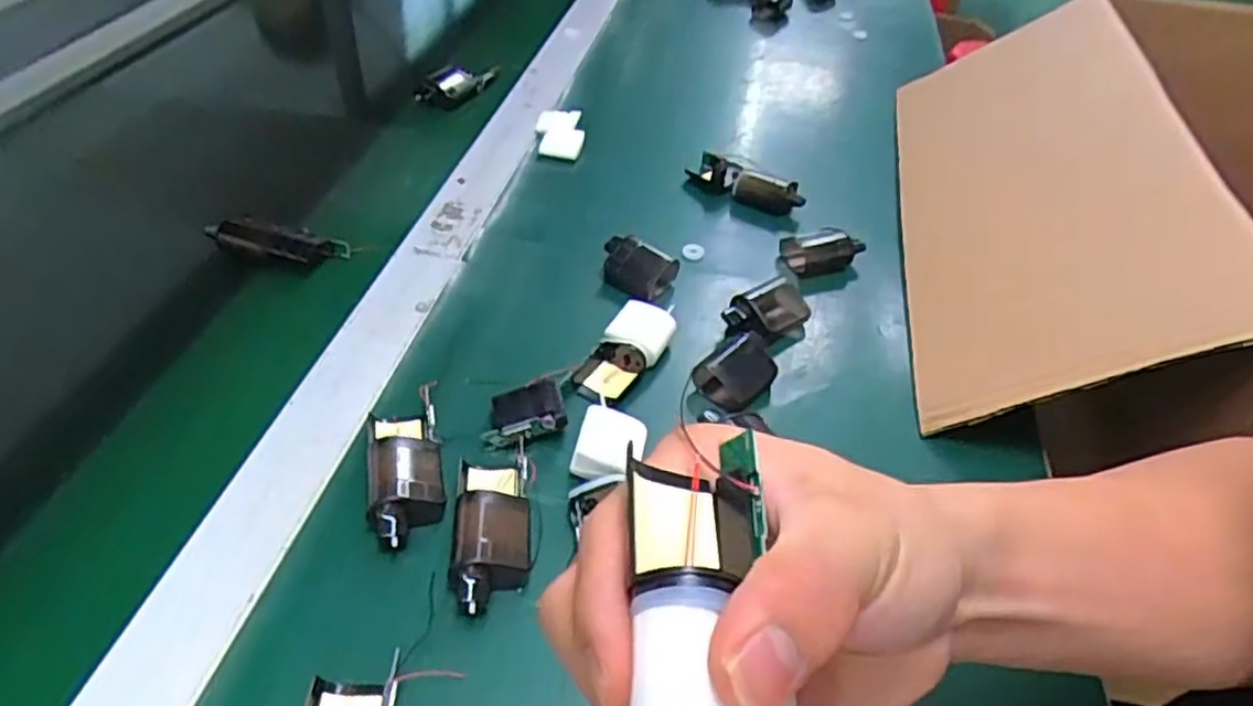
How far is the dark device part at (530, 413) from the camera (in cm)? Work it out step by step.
Opposite edges: (482, 436), (565, 410)
Actual span: about 5.0 cm
Span in pixels = sqrt((565 - 482)^2 + (436 - 410)^2) = 87 px
Focal length: about 770 px
Depth = focal length * actual span / span in pixels = 770 * 5.0 / 87 = 44.3 cm
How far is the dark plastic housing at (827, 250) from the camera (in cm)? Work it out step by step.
Opposite edges: (780, 261), (863, 243)
Actual span: about 6.3 cm
Span in pixels = sqrt((863 - 780)^2 + (261 - 243)^2) = 85 px
Depth = focal length * actual span / span in pixels = 770 * 6.3 / 85 = 57.1 cm
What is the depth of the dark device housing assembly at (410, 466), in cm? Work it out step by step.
Opposite edges: (433, 383), (383, 550)
Actual span: about 9.3 cm
Span in pixels = sqrt((433 - 383)^2 + (550 - 383)^2) = 174 px
Depth = focal length * actual span / span in pixels = 770 * 9.3 / 174 = 41.2 cm
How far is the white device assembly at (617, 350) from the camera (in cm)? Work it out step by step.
Opposite edges: (657, 306), (590, 398)
Actual span: about 7.1 cm
Span in pixels = sqrt((657 - 590)^2 + (398 - 306)^2) = 114 px
Depth = focal length * actual span / span in pixels = 770 * 7.1 / 114 = 48.0 cm
